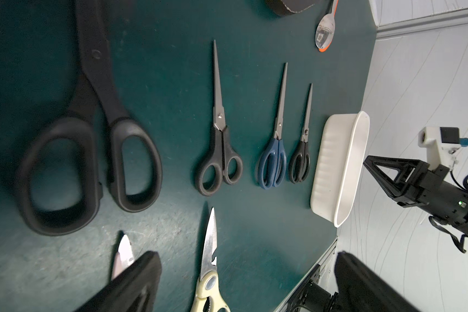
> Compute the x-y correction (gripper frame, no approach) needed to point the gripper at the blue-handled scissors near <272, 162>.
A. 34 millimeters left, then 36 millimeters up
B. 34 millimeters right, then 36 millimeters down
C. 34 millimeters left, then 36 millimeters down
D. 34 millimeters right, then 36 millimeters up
B
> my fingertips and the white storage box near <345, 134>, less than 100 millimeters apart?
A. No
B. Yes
A
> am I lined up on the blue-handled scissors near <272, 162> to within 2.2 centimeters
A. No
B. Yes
A
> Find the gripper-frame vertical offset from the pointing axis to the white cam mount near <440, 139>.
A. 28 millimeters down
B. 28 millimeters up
A
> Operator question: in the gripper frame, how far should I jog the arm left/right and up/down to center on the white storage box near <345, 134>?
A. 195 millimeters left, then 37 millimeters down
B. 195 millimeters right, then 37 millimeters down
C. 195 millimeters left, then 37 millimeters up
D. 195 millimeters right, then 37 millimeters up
B
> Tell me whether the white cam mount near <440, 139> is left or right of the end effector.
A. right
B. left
A
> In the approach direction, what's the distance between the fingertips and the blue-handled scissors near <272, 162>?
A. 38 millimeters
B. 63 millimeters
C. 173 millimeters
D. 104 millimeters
C
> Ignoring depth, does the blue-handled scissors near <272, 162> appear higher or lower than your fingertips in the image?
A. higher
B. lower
A
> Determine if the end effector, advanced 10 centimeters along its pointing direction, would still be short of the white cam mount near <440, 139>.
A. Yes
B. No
A
